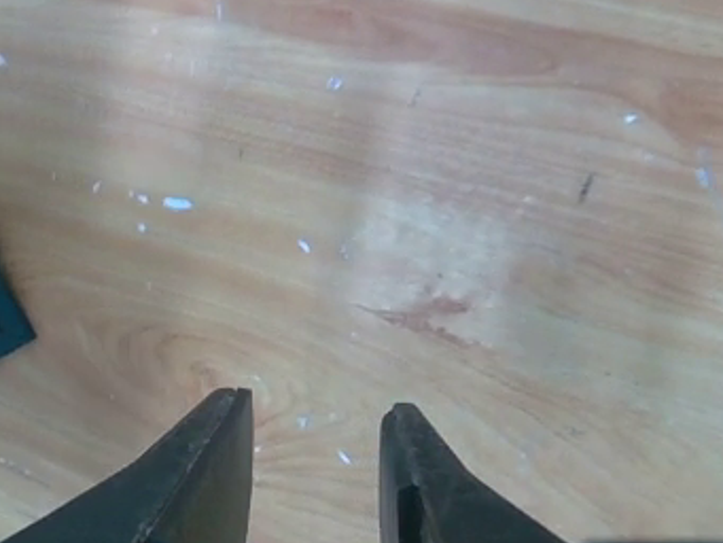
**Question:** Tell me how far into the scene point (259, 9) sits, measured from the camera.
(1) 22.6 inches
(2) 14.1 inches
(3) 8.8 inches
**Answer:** (3) 8.8 inches

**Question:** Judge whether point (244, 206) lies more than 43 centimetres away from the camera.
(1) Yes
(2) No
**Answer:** (2) No

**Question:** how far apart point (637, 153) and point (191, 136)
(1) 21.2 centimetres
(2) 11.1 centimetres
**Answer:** (2) 11.1 centimetres

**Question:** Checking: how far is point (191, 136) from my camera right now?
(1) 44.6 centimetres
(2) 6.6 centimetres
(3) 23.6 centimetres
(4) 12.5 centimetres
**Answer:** (3) 23.6 centimetres

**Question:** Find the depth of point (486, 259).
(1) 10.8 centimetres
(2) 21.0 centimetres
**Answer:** (2) 21.0 centimetres

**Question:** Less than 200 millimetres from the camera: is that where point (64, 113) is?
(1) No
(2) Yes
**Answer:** (1) No

